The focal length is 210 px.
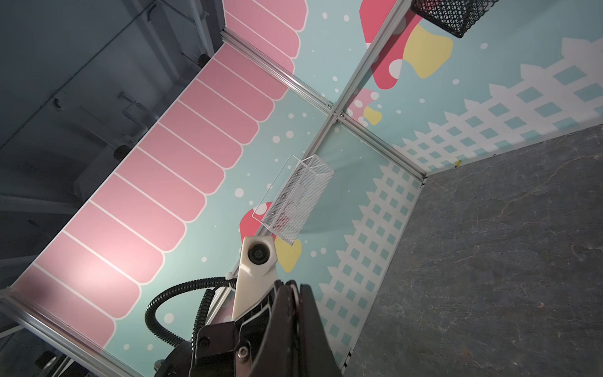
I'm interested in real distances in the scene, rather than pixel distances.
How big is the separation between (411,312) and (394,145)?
53.8 centimetres

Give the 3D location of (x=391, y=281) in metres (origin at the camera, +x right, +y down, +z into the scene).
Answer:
(0.291, 0.290, 0.646)

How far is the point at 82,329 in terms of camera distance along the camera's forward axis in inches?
23.71

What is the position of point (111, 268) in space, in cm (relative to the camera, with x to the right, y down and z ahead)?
(-56.4, 25.1, 64.1)

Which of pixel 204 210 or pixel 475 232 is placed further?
pixel 204 210

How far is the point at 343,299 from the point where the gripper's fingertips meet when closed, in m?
0.738

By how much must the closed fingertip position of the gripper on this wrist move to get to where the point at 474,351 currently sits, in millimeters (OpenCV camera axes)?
(309, 227, 271)

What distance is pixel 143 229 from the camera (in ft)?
2.214

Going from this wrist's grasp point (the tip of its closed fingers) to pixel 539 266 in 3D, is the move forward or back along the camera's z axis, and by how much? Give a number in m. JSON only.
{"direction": "forward", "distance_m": 0.256}

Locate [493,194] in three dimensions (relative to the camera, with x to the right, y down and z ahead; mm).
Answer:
(464, 32, 495)

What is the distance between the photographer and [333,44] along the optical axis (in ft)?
2.050

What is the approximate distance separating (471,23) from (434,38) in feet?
0.742

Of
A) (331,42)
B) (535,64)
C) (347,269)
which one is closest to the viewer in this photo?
(535,64)

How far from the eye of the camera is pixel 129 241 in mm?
662

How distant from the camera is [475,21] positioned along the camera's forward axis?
276 millimetres

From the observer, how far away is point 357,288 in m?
0.746

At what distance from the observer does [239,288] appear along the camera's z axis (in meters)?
0.191

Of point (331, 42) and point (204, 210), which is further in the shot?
point (204, 210)

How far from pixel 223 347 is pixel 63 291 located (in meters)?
0.806

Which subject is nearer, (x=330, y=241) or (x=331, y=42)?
(x=331, y=42)

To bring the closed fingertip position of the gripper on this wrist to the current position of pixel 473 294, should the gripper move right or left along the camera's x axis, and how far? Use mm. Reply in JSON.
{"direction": "right", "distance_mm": 351}

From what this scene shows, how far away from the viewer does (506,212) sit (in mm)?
447

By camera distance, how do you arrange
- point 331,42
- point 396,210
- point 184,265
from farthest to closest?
point 396,210
point 184,265
point 331,42

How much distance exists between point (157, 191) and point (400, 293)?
804mm

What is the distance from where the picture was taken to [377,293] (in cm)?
73.2

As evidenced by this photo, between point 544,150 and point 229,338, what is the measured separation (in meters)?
0.668

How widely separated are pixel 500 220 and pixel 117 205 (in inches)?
40.69
